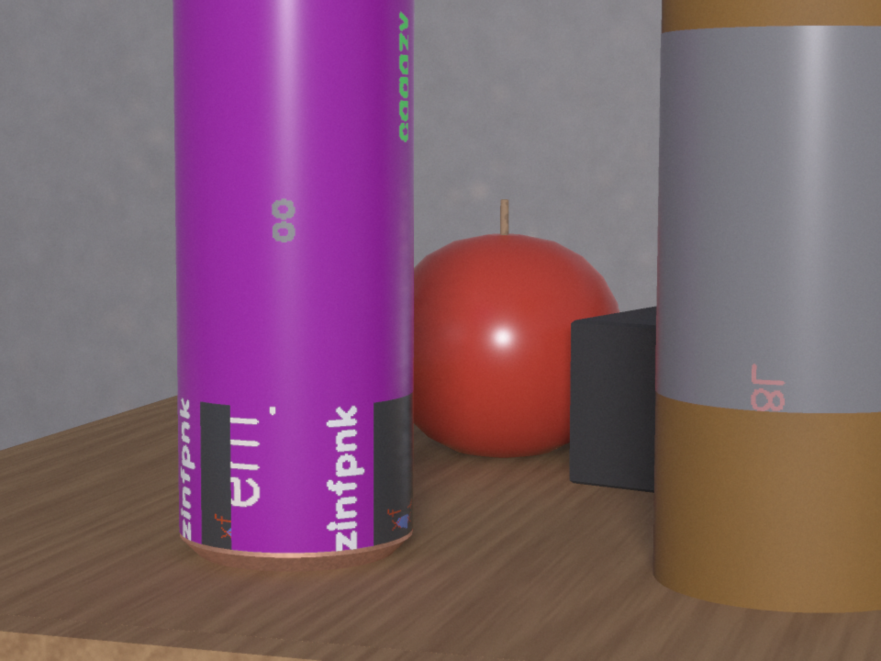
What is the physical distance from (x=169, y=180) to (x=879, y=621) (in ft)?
11.21

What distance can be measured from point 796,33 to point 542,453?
0.20m

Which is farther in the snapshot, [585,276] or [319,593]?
[585,276]

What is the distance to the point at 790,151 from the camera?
0.36 meters

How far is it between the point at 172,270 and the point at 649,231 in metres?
0.97

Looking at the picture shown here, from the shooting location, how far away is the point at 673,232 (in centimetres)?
38.0

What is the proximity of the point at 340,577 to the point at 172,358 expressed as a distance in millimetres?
3382

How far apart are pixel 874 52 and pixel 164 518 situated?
206 millimetres

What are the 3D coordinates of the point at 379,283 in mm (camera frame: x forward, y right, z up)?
(399, -13, 10)

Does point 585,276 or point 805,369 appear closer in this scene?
point 805,369

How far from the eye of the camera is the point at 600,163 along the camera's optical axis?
3421 mm

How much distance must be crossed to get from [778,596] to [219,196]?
142 millimetres

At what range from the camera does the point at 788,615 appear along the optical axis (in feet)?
1.20

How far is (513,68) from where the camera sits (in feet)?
11.34

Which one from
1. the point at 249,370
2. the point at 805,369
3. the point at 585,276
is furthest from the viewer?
the point at 585,276

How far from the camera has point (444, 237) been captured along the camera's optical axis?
3.53 m

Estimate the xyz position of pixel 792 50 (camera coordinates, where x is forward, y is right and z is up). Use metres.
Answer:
(0.357, 0.068, 0.054)

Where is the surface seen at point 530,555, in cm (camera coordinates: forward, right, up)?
(41.7, 2.0, -5.1)

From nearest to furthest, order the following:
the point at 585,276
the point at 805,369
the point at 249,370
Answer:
1. the point at 805,369
2. the point at 249,370
3. the point at 585,276

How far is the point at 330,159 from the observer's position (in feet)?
1.28

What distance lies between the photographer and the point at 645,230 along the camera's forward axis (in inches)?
134.12

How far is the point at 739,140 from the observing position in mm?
364
